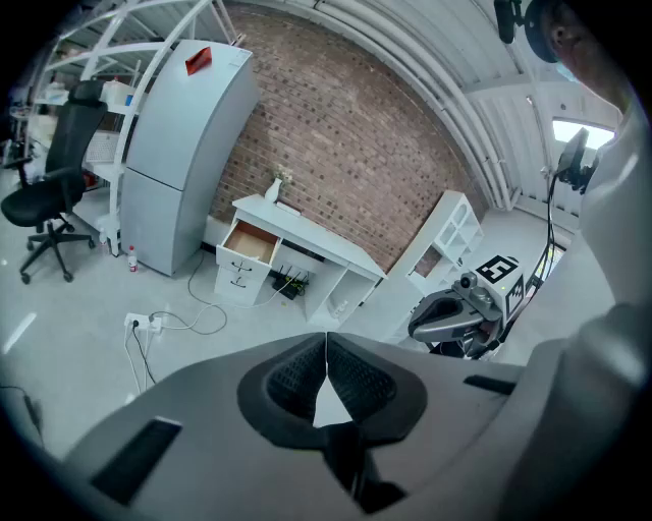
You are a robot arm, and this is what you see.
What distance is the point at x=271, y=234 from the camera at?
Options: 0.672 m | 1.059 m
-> 1.059 m
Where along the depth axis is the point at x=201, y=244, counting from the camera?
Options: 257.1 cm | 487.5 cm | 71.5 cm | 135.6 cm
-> 135.6 cm
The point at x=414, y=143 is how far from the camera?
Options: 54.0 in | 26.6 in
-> 54.0 in
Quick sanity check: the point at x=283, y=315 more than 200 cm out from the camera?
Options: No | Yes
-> No
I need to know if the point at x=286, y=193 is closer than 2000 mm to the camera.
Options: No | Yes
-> Yes
